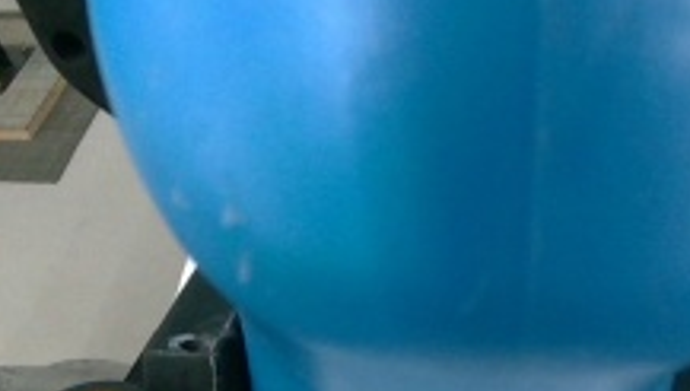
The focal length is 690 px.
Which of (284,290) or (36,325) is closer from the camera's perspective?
(284,290)

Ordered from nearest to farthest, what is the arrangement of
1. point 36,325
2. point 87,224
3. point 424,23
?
point 424,23 → point 36,325 → point 87,224

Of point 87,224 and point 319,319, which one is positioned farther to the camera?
point 87,224

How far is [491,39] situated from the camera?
0.04m

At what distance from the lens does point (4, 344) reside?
43.61 inches

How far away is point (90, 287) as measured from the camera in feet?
3.84

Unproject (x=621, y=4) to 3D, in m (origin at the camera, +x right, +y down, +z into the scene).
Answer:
(0.015, -0.011, 0.039)

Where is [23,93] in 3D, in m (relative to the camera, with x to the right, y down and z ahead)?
(-0.714, -0.224, 1.576)

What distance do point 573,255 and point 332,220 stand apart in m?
0.02

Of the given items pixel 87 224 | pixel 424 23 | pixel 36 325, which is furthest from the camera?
pixel 87 224

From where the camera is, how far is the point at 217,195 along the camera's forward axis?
0.157ft

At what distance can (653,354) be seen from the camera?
1.95 inches

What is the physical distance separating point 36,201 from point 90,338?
37.1 cm

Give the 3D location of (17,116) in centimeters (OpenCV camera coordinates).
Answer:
(-70.5, -16.9, 152.3)

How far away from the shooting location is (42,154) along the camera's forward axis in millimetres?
1433

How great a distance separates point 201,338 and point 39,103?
161.7 centimetres

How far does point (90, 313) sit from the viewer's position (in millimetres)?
1130

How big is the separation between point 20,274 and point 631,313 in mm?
1309

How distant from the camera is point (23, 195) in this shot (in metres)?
1.35

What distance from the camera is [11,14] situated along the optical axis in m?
1.83

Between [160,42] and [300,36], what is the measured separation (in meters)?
0.01

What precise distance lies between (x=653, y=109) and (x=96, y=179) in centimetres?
140.6
